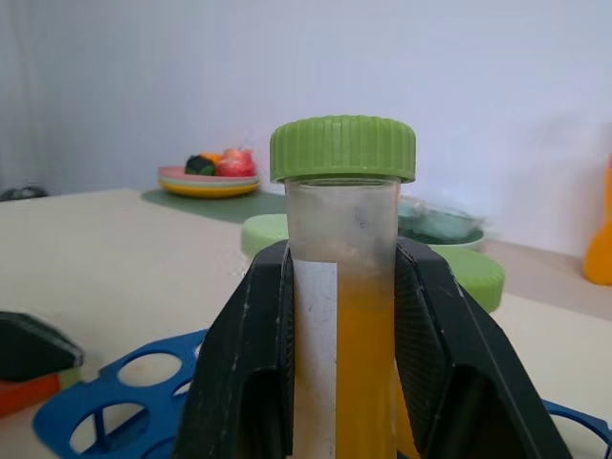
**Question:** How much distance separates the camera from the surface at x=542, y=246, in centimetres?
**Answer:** 52.0 cm

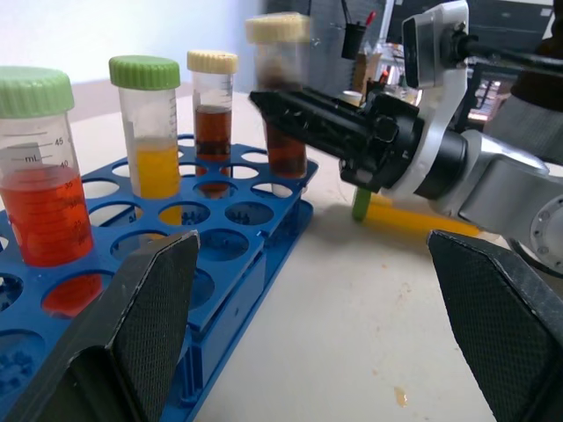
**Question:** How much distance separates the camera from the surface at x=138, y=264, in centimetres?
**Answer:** 7.1 cm

